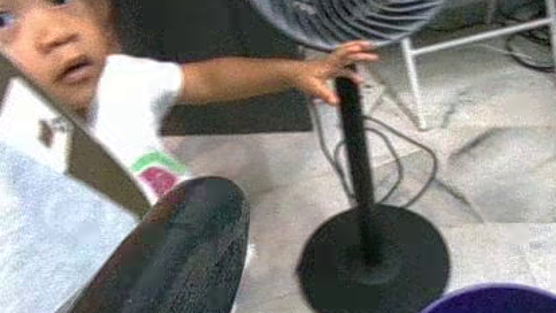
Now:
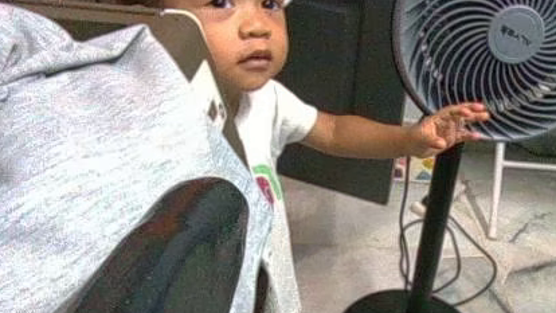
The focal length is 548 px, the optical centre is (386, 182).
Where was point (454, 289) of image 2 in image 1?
[401, 191]
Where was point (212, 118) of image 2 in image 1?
[47, 142]
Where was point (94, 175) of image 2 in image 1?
out of view
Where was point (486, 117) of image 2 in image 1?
[358, 27]
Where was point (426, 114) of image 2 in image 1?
[298, 43]
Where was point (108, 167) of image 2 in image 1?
out of view
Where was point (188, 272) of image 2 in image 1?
on the gripper
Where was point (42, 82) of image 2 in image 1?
out of view
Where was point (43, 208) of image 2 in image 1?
out of view
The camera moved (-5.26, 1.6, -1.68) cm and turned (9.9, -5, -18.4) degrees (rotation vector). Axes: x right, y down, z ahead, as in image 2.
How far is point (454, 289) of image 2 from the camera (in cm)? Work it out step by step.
In image 1: (401, 191)
Lens distortion: small
Corrected for the turn = (401, 191) rotated by (-9.9, 5, 18.4) degrees = (430, 298)
Parallax in x = 430 − 454 = -24 px
Pixels from centre = 430 − 386 = 44 px
Depth = (focal length × move right − pixels from centre × move ahead) ÷ parallax = (548 × (-5.26) − 44 × (-1.68)) ÷ (-24) = (-2882.48 − (-73.92)) ÷ (-24) = -2808.56 ÷ (-24) = 117.0 cm
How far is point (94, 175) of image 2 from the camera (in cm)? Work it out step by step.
In image 1: out of view, so can't triangulate
Depth by eye ≈ 20.5 cm
